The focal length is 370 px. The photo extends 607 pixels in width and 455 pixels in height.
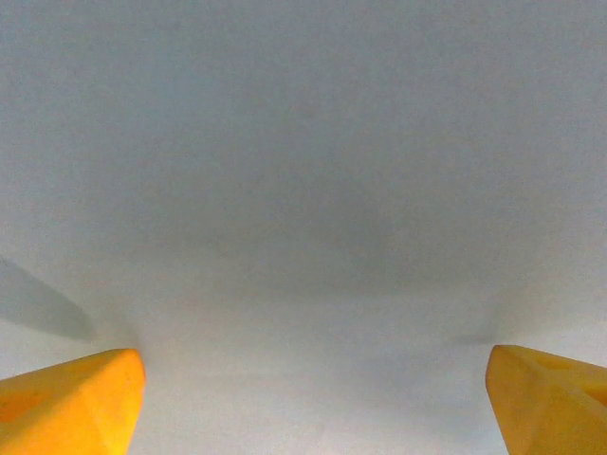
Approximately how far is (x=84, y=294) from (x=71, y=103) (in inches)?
1.75

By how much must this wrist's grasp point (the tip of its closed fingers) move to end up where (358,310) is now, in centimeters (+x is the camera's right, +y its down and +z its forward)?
(1.1, -1.4, 0.0)

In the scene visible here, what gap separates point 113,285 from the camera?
0.285 feet

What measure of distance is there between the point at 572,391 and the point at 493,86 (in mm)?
58

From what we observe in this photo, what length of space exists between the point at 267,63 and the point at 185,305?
58mm

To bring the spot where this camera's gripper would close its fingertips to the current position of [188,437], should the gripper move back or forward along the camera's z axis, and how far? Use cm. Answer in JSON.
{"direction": "forward", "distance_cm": 2.0}

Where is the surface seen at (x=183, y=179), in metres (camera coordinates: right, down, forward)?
(-0.025, -0.010, 0.076)

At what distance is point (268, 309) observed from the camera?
0.092m

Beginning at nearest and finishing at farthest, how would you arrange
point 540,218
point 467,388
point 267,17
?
point 267,17 < point 540,218 < point 467,388

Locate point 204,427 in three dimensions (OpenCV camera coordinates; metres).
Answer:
(-0.031, 0.060, 0.111)

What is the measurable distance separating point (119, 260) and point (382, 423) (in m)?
0.089

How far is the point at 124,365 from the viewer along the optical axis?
0.280 feet

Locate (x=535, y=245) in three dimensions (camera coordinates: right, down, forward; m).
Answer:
(0.054, 0.004, 0.087)

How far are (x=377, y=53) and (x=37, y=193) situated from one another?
0.073 metres

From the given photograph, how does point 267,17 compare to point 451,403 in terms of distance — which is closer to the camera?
point 267,17

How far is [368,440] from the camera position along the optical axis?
0.117m

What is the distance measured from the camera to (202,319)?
9.2 cm

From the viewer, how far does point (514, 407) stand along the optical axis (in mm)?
82

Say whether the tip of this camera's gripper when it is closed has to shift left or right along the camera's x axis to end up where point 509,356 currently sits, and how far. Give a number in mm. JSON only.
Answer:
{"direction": "right", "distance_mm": 45}

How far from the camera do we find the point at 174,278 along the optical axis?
8.7cm

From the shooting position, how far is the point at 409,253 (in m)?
0.086

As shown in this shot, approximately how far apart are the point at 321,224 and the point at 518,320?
60 mm

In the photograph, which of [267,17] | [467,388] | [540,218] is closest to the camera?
[267,17]

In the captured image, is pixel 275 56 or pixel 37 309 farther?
pixel 37 309

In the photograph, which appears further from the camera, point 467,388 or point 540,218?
point 467,388

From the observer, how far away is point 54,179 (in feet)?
0.245

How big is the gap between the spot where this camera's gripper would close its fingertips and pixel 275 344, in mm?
12
